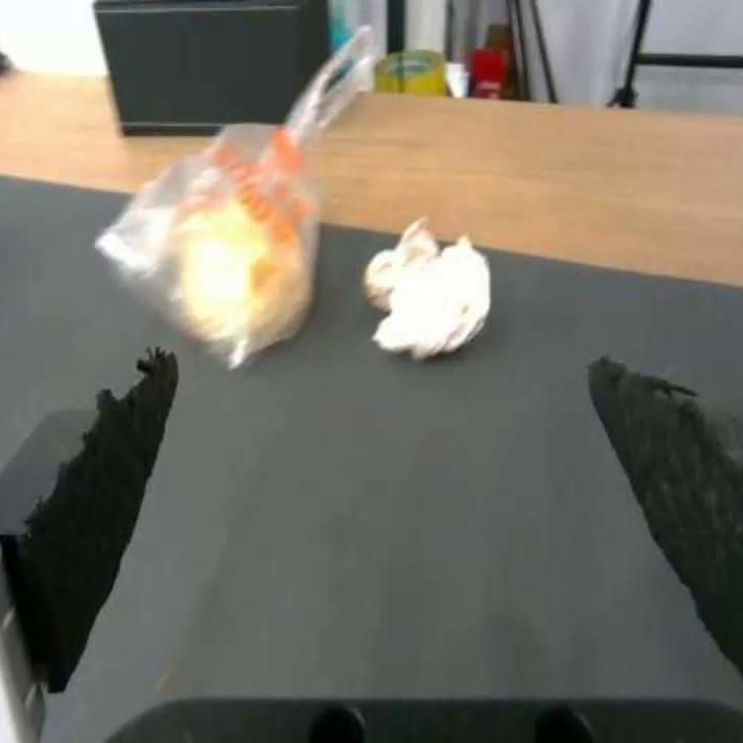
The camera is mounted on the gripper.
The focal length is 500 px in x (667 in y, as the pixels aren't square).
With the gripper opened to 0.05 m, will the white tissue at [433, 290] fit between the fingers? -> no
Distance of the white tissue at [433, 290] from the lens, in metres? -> 0.266
